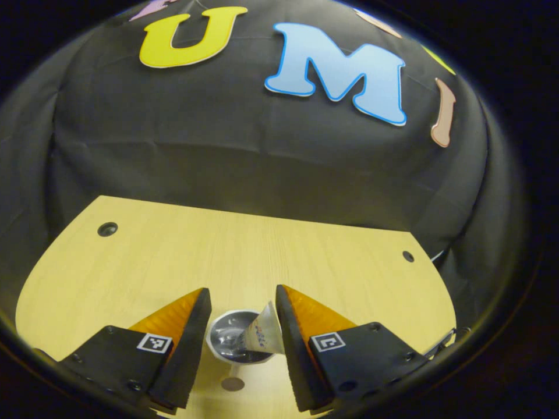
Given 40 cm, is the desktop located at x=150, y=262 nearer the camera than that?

yes

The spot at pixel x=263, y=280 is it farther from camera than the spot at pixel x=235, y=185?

no

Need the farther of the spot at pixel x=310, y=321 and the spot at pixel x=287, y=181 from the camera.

the spot at pixel x=287, y=181

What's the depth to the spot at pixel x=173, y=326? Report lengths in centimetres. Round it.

approx. 7 cm

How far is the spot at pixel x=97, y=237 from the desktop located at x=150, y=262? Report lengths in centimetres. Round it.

approx. 18 cm

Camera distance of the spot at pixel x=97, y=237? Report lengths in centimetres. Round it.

approx. 27 cm

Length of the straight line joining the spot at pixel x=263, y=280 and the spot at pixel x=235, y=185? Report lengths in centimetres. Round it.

approx. 30 cm

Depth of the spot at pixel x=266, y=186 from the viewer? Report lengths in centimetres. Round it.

approx. 51 cm

